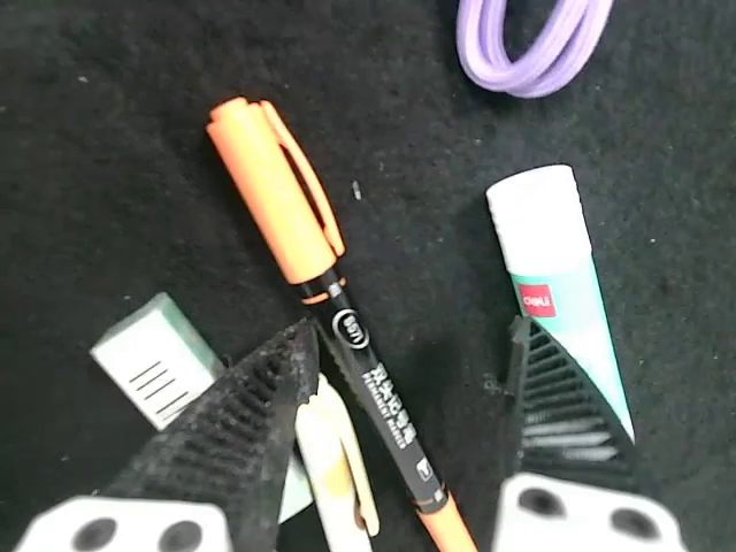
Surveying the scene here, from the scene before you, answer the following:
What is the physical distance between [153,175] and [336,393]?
69mm

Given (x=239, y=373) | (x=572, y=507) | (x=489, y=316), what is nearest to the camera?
(x=572, y=507)

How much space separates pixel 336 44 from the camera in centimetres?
12.2

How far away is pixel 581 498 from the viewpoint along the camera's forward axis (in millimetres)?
76

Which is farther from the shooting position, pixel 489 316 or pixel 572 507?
pixel 489 316

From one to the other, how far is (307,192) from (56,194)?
55 millimetres

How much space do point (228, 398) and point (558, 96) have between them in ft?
0.36

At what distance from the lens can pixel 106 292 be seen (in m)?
0.12

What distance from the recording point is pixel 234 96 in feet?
0.39

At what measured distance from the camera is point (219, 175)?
12.3 centimetres

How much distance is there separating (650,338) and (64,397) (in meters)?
0.16

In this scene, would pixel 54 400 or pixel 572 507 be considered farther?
pixel 54 400

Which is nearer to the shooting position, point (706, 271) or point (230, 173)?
point (230, 173)

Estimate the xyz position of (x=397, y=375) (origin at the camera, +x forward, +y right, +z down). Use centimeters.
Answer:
(14.3, 1.0, 2.9)

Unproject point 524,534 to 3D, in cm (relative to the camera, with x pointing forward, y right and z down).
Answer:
(7.2, 2.2, 3.6)

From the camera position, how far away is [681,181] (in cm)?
14.9

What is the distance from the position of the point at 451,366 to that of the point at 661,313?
0.221 ft

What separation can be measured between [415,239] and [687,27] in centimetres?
9.3

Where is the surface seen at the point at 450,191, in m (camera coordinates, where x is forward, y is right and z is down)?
(0.135, 0.023, -0.020)

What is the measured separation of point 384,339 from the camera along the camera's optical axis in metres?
0.14

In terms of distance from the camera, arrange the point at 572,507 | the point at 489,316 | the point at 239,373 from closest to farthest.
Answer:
the point at 572,507 < the point at 239,373 < the point at 489,316

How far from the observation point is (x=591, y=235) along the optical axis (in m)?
0.15

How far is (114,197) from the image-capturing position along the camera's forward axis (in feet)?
0.39
